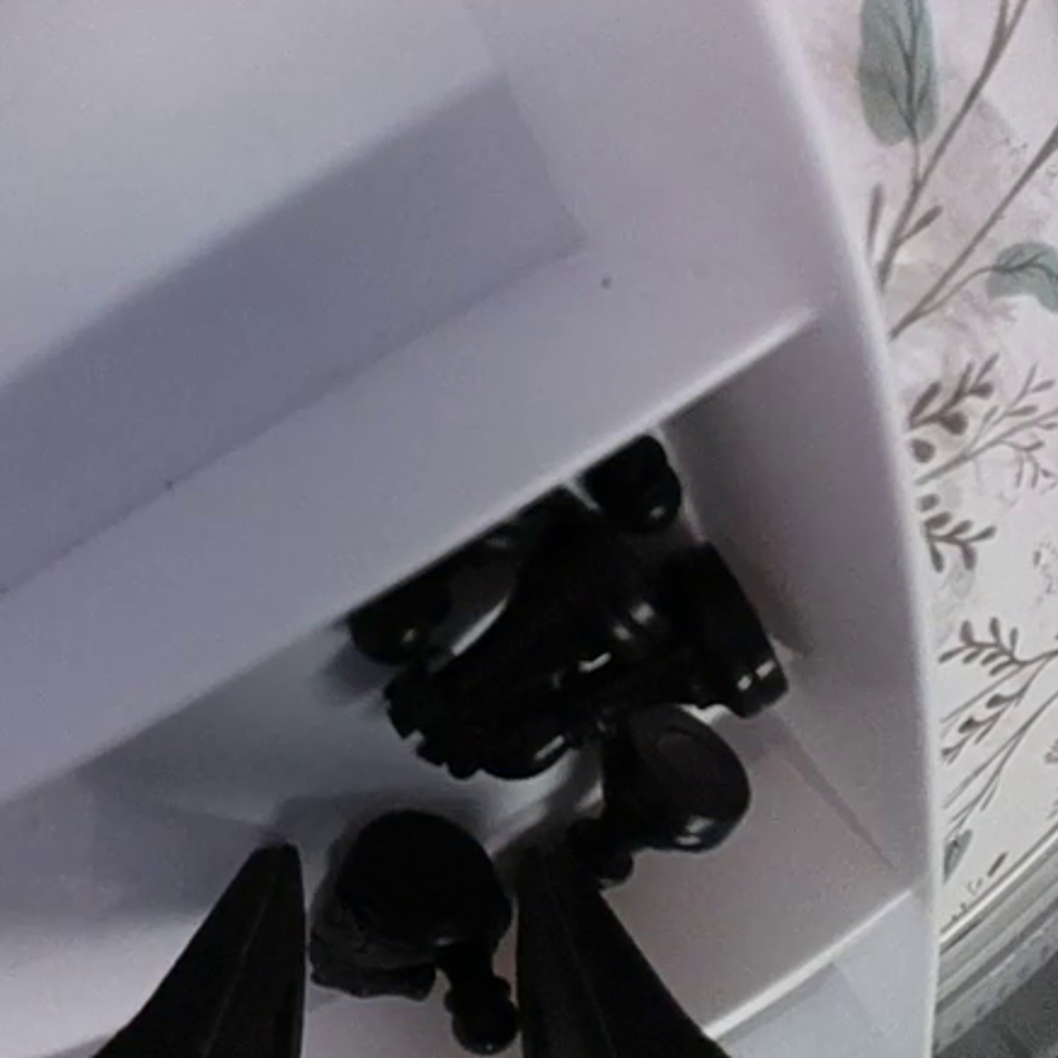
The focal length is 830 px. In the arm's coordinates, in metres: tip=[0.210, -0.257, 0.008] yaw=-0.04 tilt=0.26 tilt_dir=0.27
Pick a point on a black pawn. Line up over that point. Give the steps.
Black pawn: pixel (676, 785)
Going straight down, the gripper lands at: (413, 883)
Gap right in the image: about 0.028 m
Gap up in the image: about 0.019 m
Image right, in the arm's axes = (cos(yaw), sin(yaw)) = (cos(-0.04), sin(-0.04)) = (0.999, -0.040)
Image up, in the arm's axes = (-sin(yaw), cos(yaw)) = (0.040, 0.999)
Move = gap right * image right + gap up * image up = 0.028 * (0.999, -0.040) + 0.019 * (0.040, 0.999) = (0.029, 0.018) m
New position = tip + move = (0.210, -0.257) + (0.029, 0.018) = (0.239, -0.239) m
Length of the move = sqrt(0.029^2 + 0.018^2) = 0.034 m
Lined up to begin with (within 0.02 m)? 0.034 >= 0.02, so no
